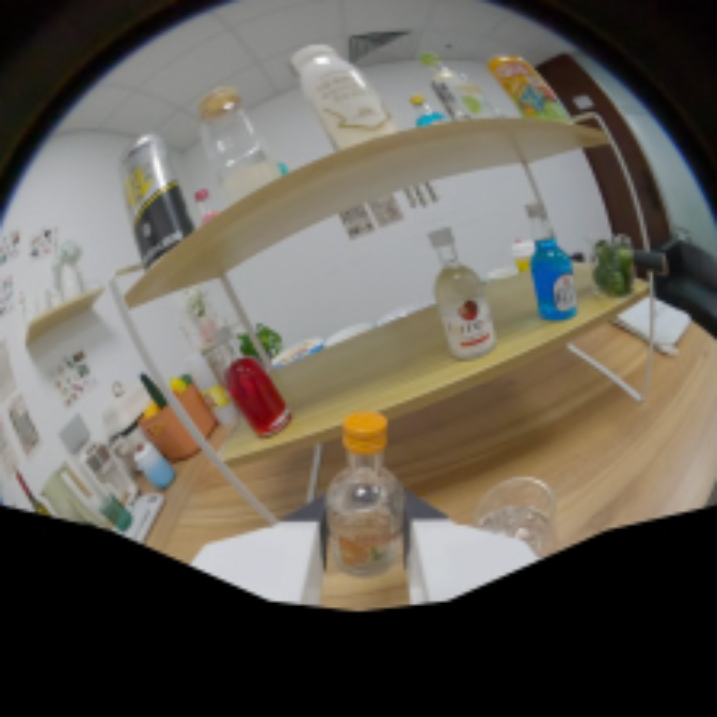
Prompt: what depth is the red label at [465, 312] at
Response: ~186 millimeters

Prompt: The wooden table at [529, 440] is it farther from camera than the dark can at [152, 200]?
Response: yes

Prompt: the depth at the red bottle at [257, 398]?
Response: ~215 millimeters

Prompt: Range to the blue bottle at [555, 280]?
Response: ~175 millimeters

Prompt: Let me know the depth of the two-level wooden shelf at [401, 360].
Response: ~257 millimeters

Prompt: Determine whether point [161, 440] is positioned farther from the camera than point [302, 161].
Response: no

